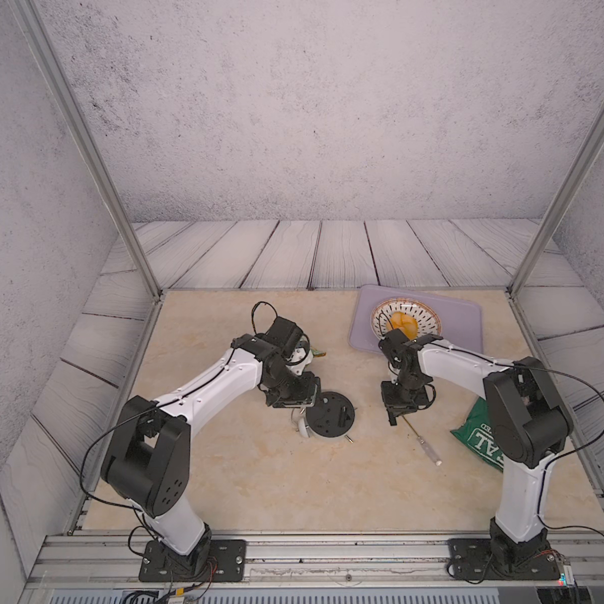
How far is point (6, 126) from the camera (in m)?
0.68
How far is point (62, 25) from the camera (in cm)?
73.7
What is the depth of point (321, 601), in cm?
70.8
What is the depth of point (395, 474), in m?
0.86
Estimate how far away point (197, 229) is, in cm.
110.5
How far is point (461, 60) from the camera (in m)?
0.79
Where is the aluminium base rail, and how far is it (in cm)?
(281, 567), 74.5 cm
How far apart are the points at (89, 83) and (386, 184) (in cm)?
71.2
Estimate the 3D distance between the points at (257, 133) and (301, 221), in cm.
26.2
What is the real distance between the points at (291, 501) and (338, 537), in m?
0.12
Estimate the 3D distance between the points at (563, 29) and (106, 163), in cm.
104.8
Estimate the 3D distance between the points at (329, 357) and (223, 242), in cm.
46.2
